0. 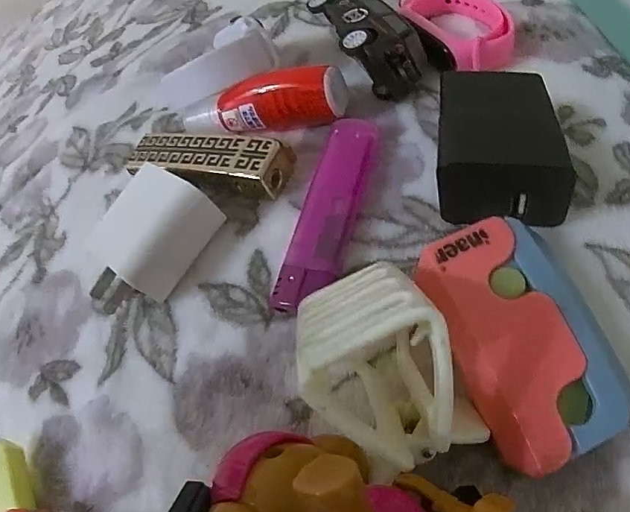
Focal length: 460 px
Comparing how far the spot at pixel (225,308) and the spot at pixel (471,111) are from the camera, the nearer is the spot at pixel (471,111).
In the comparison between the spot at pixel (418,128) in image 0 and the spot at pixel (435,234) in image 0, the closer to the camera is the spot at pixel (435,234) in image 0.
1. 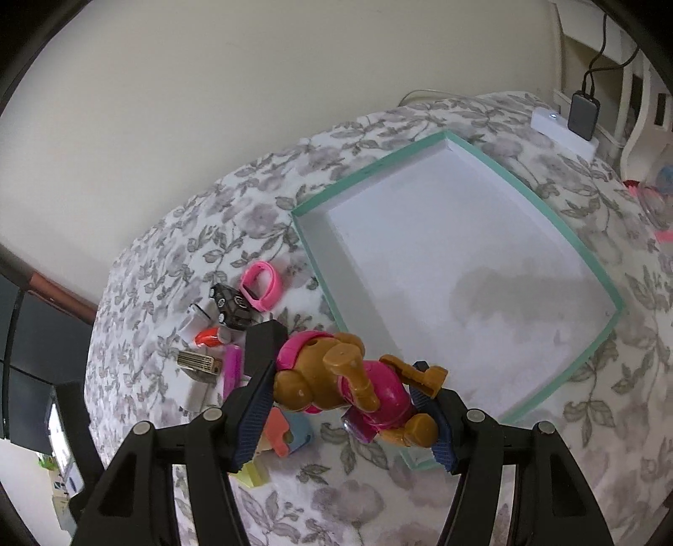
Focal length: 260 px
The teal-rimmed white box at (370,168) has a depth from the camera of 28 centimeters.
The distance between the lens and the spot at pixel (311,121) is 42 centimeters.
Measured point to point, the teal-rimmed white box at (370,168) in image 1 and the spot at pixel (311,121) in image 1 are 25 centimeters apart.
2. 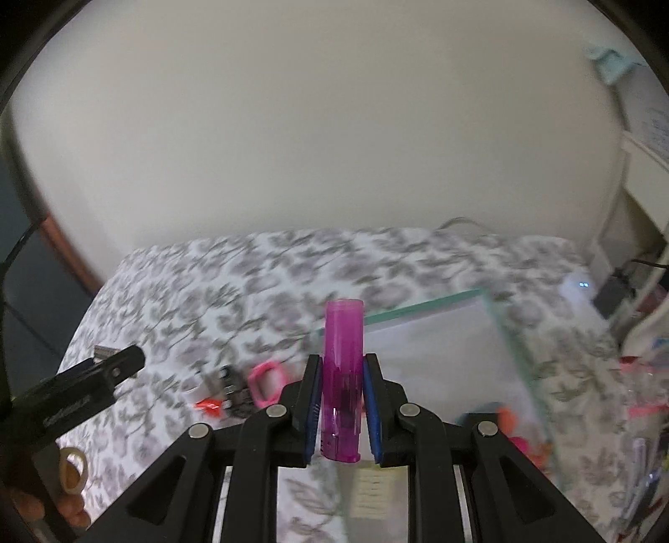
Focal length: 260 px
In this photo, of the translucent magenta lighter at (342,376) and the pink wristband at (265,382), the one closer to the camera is the translucent magenta lighter.
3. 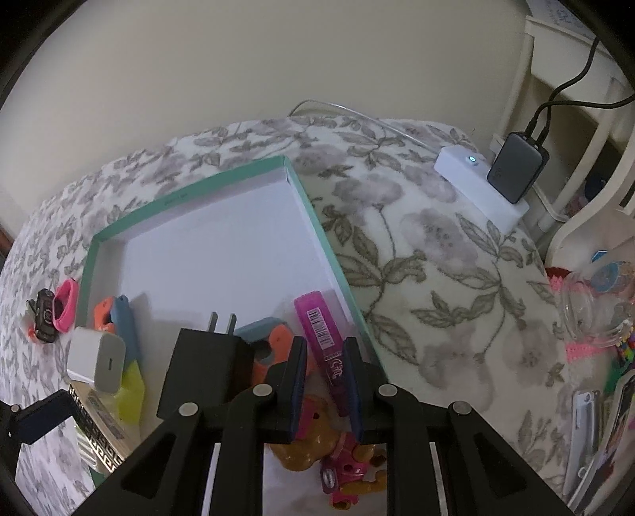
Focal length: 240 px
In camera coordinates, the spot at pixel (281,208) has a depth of 21 centimeters.
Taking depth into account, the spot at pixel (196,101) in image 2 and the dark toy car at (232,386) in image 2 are 52 centimeters apart.
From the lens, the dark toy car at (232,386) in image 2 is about 28 centimeters away.
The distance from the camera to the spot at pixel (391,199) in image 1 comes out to 28 centimeters.
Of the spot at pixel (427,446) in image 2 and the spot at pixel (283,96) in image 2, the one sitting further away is the spot at pixel (283,96) in image 2.
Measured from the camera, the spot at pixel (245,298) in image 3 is 17 centimeters away.
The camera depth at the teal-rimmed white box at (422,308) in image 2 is 32 centimeters.
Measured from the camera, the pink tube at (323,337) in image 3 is 14 centimeters away.
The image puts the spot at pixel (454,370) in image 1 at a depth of 19 centimeters.
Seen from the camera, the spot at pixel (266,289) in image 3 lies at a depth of 17 centimeters.
